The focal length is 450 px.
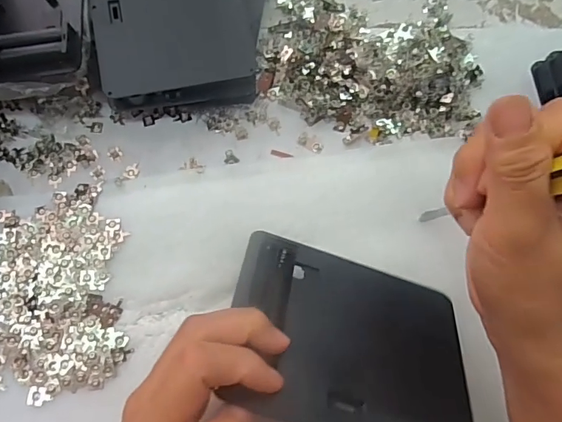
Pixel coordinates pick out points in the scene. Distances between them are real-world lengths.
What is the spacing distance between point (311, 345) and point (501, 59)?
0.952 ft

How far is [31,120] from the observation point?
1.104 ft

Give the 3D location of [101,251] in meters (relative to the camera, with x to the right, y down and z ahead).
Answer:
(-0.126, 0.028, 0.310)

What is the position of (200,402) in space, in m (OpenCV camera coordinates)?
(-0.036, 0.084, 0.203)

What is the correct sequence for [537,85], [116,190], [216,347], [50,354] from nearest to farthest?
[216,347]
[50,354]
[116,190]
[537,85]

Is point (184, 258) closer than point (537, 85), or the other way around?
point (184, 258)

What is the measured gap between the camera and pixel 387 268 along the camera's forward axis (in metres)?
0.333

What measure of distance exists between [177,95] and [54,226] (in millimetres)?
130

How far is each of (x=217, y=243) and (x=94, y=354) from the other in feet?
0.355

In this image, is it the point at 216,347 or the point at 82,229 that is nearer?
the point at 216,347

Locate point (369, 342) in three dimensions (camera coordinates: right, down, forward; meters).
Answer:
(0.048, 0.073, 0.266)

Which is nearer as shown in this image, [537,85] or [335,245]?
[335,245]

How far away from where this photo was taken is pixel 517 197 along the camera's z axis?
0.199 m

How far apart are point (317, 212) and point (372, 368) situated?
0.116m

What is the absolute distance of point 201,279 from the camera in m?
0.315

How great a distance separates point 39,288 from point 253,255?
5.93 inches

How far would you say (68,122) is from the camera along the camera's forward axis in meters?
0.338

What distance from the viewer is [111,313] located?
0.991ft

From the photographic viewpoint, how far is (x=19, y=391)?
0.283m

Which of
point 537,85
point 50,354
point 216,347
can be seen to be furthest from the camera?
point 537,85

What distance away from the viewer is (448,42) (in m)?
0.382

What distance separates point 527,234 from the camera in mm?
206

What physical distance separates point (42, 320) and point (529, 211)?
287 mm
